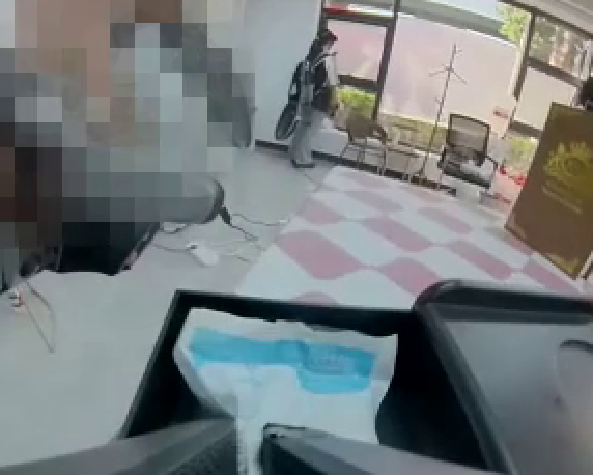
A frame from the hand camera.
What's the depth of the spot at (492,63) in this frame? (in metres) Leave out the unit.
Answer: 3.332
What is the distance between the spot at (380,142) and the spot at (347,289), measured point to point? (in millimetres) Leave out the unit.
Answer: 3922
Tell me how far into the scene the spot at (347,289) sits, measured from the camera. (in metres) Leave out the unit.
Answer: 0.270
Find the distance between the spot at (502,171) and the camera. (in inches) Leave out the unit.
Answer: 145.4
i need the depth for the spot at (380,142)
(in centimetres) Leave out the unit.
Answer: 385.3
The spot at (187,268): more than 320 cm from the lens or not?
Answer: nope
